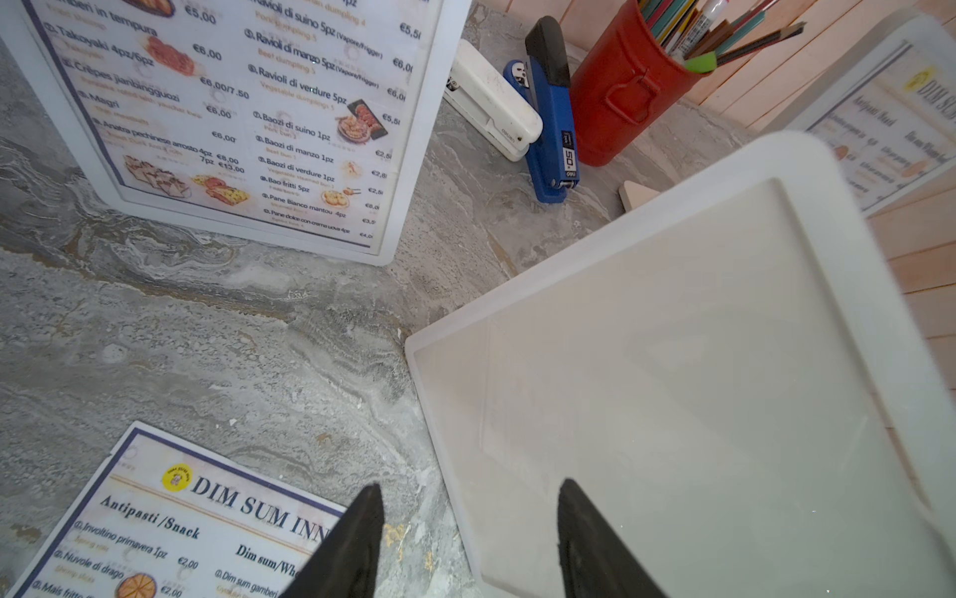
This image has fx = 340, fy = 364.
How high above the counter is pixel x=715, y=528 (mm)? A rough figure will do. 152 millimetres
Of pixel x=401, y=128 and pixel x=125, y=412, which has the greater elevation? pixel x=401, y=128
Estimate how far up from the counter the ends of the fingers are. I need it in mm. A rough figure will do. 145 millimetres
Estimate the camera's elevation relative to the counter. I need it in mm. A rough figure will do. 243 millimetres
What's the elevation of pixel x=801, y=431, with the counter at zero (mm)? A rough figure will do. 185 millimetres
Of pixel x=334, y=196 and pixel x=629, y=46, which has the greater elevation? pixel x=629, y=46
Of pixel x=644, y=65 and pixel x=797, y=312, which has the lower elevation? pixel x=644, y=65
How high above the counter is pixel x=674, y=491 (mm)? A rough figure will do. 145 millimetres
